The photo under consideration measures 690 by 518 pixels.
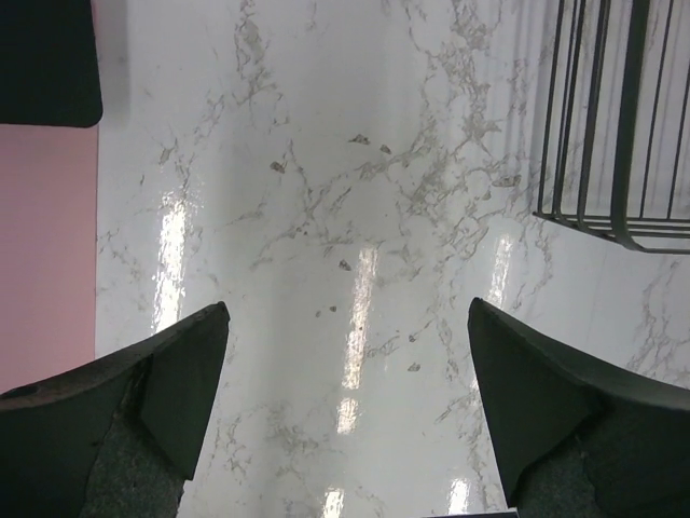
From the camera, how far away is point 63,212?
262mm

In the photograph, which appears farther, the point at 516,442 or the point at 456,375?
the point at 456,375

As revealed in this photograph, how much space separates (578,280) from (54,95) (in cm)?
40.3

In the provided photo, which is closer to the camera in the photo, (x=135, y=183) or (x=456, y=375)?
(x=135, y=183)

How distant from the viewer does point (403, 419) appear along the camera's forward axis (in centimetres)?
34.9

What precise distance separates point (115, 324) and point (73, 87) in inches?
5.79

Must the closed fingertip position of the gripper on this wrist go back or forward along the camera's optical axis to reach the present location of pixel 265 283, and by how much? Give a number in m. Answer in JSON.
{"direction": "forward", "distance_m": 0.153}

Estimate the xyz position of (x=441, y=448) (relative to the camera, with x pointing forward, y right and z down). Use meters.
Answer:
(0.363, 0.078, 0.162)

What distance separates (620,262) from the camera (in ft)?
1.245

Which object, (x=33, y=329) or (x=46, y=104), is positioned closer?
(x=46, y=104)

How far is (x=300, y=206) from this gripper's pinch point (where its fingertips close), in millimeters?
165

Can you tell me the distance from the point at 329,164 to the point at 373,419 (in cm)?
20.4

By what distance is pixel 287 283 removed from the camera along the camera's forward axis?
1.005 ft

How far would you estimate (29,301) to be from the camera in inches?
10.45

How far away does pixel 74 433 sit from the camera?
0.067 metres

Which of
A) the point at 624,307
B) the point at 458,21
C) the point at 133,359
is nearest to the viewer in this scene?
the point at 133,359

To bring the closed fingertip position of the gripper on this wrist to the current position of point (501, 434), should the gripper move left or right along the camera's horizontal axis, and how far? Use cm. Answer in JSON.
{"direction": "right", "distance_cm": 4.4}

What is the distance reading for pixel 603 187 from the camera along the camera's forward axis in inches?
14.24

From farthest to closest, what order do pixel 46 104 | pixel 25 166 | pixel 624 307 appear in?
pixel 624 307, pixel 25 166, pixel 46 104

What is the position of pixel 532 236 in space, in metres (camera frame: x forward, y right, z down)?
(0.352, 0.151, -0.020)

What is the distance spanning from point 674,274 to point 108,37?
1.645 ft

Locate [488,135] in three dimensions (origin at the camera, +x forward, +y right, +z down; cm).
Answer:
(32.8, 10.7, -9.7)

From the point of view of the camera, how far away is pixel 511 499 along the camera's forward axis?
11.0 centimetres

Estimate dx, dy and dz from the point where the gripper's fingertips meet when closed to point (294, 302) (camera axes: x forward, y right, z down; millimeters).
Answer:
(161, -39, 12)

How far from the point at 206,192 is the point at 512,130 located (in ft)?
0.778

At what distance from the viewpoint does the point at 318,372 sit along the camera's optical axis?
32.4cm

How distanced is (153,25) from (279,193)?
0.421 ft
